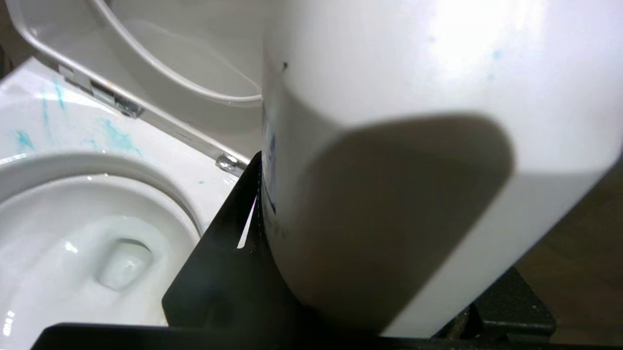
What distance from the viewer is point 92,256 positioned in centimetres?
46.4

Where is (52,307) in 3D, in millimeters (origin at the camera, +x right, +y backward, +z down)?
(-348, -413, 180)

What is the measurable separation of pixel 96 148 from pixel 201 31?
0.642ft

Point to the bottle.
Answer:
[413, 145]

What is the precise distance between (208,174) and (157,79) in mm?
125

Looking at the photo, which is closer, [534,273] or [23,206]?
[23,206]

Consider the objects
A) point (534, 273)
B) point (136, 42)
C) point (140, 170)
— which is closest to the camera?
point (136, 42)

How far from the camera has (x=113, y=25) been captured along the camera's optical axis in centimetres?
28.5

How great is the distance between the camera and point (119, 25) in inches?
11.39

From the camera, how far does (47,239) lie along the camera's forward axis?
16.13 inches

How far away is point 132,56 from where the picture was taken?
0.309 metres

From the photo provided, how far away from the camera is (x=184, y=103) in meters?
0.336

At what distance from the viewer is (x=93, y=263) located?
1.524 feet

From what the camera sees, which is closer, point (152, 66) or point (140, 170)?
point (152, 66)

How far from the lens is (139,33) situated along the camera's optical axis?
0.298 metres

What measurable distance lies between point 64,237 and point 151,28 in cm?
32.3

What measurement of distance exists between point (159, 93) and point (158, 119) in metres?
0.049

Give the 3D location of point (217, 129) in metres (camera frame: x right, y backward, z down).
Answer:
(-0.107, -0.351, -0.050)
